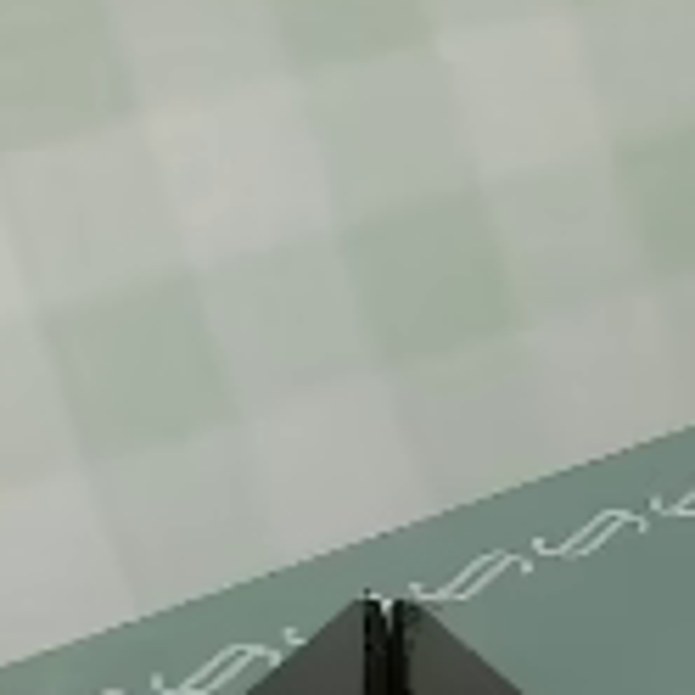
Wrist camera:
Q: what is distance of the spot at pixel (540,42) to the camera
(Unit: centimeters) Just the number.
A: 36.4
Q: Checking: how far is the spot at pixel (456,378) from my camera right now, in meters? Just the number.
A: 0.353
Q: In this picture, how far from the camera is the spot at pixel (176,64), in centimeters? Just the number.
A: 34.5
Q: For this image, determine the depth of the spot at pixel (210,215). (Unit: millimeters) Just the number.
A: 343
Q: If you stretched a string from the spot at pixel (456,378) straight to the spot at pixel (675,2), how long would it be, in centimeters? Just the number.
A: 12.1
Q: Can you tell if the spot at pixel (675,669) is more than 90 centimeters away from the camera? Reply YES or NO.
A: NO
